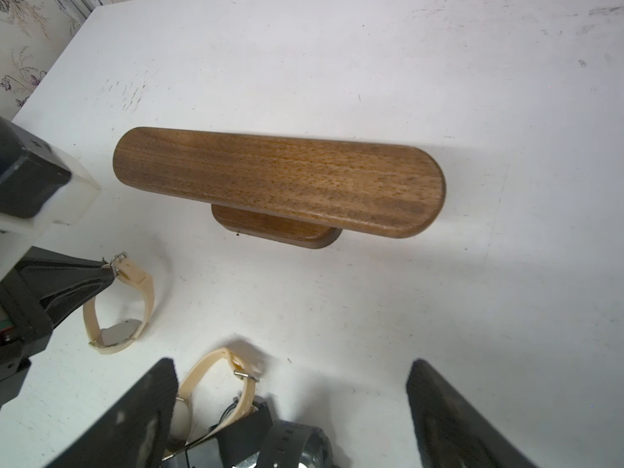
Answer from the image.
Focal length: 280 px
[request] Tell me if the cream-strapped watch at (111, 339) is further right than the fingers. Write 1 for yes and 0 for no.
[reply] 0
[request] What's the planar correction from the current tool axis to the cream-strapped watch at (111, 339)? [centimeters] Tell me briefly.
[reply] Go 15.5cm to the left and 11.5cm down.
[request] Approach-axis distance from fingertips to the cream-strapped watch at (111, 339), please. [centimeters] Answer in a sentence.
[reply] The fingertips would draw even with the cream-strapped watch at (111, 339) after a forward move of 11.3cm.
